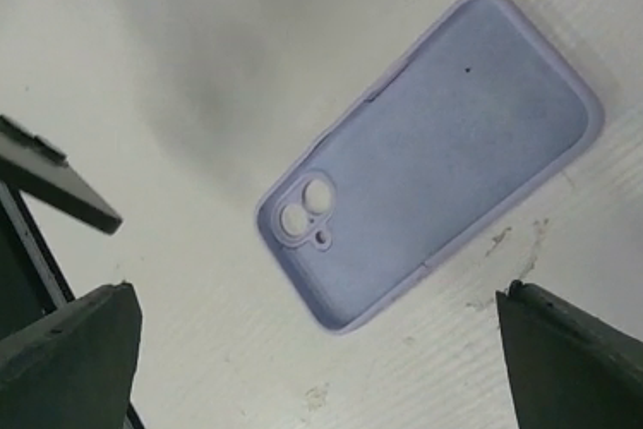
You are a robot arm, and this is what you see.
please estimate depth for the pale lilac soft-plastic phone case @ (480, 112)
26.6 centimetres

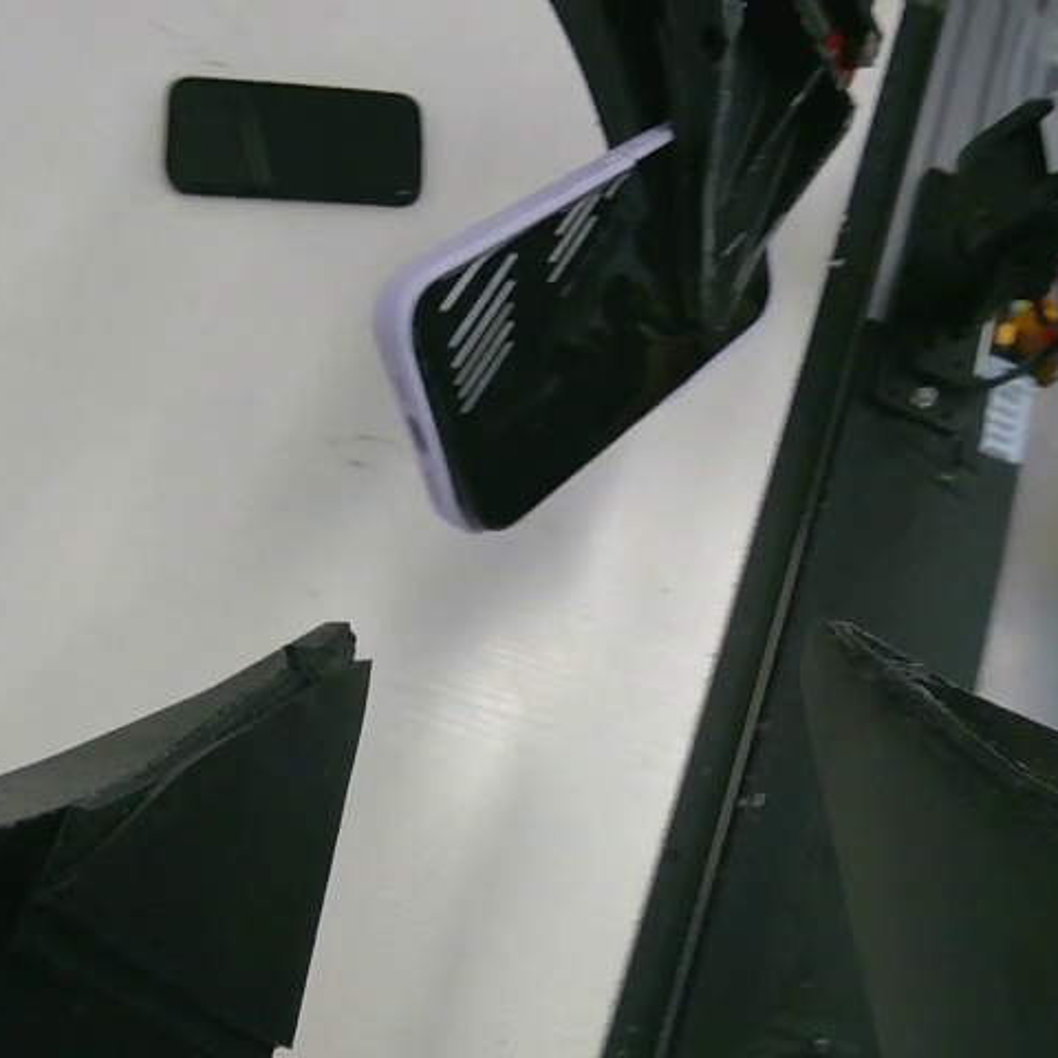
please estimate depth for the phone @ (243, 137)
51.9 centimetres

